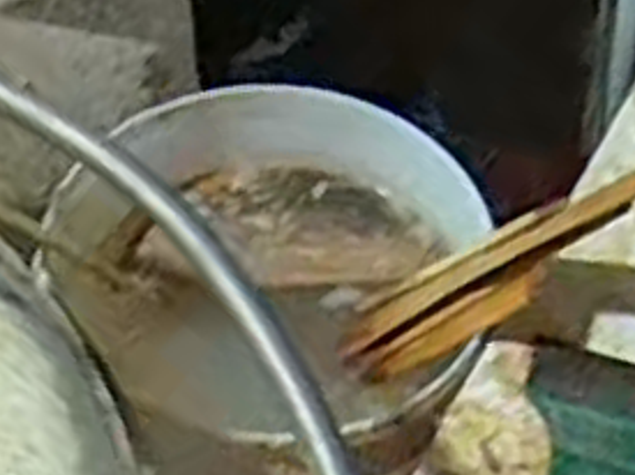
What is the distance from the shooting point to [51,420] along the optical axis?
0.605 metres

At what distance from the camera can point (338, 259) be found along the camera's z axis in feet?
3.199

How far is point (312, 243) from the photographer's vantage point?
0.981m

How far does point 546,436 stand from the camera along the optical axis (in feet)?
2.656

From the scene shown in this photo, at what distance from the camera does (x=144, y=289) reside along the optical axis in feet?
3.057

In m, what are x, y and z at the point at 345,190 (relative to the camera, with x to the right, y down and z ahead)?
(0.020, -0.033, 1.007)

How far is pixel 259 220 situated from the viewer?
98.5cm

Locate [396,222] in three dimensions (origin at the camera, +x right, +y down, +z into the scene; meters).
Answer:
(0.055, -0.010, 0.996)

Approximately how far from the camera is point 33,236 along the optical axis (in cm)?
86.5

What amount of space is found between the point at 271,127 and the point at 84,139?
10.90 inches

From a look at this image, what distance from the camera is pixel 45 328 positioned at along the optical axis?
0.636 metres

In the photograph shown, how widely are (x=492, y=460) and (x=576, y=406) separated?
59 millimetres

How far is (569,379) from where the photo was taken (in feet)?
2.740

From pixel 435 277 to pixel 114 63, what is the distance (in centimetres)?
32.8

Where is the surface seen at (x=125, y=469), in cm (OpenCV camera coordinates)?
(-7.9, 9.6, 59.4)

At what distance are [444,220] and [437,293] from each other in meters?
0.086
